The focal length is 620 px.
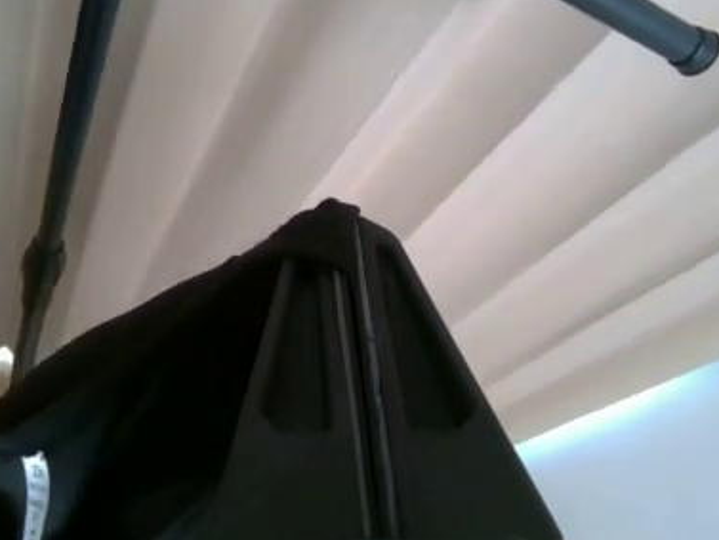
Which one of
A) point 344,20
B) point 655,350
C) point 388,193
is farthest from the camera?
point 655,350

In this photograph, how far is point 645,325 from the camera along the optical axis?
0.951 metres

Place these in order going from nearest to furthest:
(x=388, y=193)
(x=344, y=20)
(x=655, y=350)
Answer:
1. (x=344, y=20)
2. (x=388, y=193)
3. (x=655, y=350)

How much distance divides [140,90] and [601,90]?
0.451 metres

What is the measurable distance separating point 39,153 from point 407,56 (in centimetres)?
43.6

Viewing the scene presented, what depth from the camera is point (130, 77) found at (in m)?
0.599

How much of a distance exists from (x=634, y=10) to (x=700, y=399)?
2.750 ft

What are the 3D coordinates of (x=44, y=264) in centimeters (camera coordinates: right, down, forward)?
(-25.6, -0.5, 47.5)

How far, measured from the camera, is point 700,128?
0.628 meters

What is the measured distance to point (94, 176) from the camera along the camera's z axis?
0.739 m

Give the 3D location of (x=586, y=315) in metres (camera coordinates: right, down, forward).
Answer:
(0.327, 0.066, 0.935)

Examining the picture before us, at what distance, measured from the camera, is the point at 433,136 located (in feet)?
2.139

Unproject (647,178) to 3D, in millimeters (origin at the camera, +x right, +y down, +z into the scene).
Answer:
(303, -98, 685)

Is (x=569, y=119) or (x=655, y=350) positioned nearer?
(x=569, y=119)

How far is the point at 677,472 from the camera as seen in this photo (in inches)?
38.36

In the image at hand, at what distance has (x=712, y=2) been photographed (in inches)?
20.51

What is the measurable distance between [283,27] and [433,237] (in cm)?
34.2

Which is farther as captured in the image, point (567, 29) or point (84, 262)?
point (84, 262)

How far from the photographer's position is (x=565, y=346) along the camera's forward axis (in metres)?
1.019

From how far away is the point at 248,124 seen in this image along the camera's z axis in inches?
25.70

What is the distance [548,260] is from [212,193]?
437mm

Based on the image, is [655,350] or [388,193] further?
[655,350]

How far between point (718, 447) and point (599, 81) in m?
0.631
